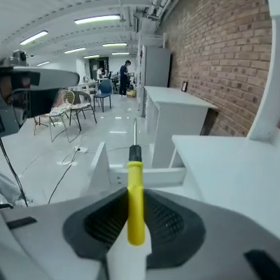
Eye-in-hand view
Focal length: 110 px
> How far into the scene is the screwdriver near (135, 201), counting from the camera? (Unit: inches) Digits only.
4.1
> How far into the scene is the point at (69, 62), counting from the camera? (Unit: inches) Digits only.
149.5
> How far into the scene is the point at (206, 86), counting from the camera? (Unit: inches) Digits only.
38.6
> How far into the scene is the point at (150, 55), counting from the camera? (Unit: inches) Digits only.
67.4
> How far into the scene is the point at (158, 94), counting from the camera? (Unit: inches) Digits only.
43.6
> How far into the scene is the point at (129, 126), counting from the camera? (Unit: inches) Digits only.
80.5
